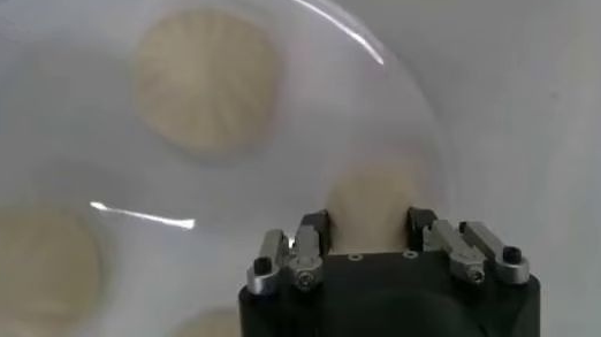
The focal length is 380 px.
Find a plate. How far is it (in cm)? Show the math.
Location: (181, 209)
Edge pixels: (10, 203), (372, 35)
Size in pixels = sqrt((372 - 10)^2 + (203 - 35)^2) = 399 px
True size ≈ 23.3 cm
Distance = focal length * true size / size in pixels = 380 * 23.3 / 399 = 22.2 cm
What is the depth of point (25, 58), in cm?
20.5
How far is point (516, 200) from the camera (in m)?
0.31
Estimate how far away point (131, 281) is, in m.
0.23
